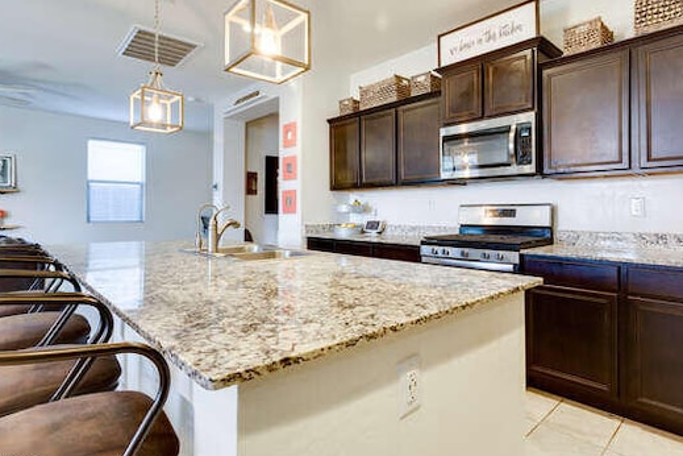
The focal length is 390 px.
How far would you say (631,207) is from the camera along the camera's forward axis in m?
2.44

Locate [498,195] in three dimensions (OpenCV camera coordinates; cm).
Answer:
(133, -27, 319)

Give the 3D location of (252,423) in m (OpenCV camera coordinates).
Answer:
(-0.15, 0.33, 0.68)

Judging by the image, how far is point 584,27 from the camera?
7.77 feet

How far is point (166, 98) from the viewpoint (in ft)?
10.1

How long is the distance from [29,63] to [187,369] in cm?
519

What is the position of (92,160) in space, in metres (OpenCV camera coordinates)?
(-4.15, -1.15, 6.71)

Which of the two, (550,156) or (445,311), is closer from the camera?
(445,311)

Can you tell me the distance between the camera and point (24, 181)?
20.0ft

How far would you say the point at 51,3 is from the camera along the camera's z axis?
3.01 metres

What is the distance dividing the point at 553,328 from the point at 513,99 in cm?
157

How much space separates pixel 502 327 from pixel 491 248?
1403mm

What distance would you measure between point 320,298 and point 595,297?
1.80 m

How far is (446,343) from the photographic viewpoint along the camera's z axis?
1055 millimetres

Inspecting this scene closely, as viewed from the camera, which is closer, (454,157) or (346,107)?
(454,157)

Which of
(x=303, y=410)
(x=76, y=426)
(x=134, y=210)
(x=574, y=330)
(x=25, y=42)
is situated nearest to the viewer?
(x=303, y=410)

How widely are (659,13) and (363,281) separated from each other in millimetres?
2327

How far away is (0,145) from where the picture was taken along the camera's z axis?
5891mm

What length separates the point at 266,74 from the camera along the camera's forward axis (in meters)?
2.05

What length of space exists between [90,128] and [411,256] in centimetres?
615

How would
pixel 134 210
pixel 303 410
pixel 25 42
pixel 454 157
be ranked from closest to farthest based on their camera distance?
pixel 303 410, pixel 454 157, pixel 25 42, pixel 134 210

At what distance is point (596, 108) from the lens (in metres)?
2.30

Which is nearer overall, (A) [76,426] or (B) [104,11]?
(A) [76,426]
